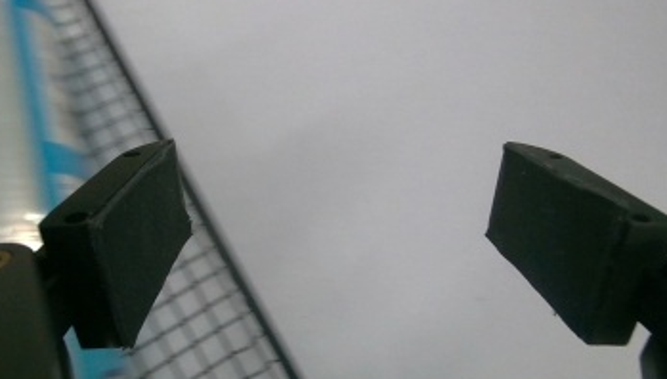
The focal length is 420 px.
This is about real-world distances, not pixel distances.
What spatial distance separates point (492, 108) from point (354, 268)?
144 mm

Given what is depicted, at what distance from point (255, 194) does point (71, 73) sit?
0.417 feet

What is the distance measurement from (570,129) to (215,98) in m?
0.229

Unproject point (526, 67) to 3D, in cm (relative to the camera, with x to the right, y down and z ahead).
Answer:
(13.3, -8.3, 29.4)

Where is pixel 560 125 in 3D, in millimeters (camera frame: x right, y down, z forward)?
(150, -42, 280)

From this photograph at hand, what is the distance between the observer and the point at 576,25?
316 millimetres

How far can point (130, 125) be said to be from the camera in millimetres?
228

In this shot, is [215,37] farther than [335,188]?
Yes

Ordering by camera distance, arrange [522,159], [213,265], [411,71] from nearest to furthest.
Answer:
[522,159] → [213,265] → [411,71]

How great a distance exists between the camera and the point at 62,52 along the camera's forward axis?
234 mm

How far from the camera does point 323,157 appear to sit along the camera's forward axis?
0.798 feet

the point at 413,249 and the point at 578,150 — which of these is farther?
the point at 578,150

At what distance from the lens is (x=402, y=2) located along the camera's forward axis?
29.9 centimetres

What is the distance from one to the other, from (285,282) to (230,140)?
8.7 centimetres

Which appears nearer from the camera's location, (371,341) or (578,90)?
(371,341)

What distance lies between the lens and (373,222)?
23.3 cm

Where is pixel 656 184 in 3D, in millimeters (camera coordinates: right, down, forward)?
(210, -3, 277)

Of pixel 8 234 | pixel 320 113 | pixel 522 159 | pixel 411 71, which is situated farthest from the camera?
pixel 411 71

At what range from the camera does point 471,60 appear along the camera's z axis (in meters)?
0.289

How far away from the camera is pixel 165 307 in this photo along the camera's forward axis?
0.640 ft

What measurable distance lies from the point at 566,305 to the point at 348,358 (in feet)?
0.456

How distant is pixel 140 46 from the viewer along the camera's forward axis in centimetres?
24.8

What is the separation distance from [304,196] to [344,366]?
92mm
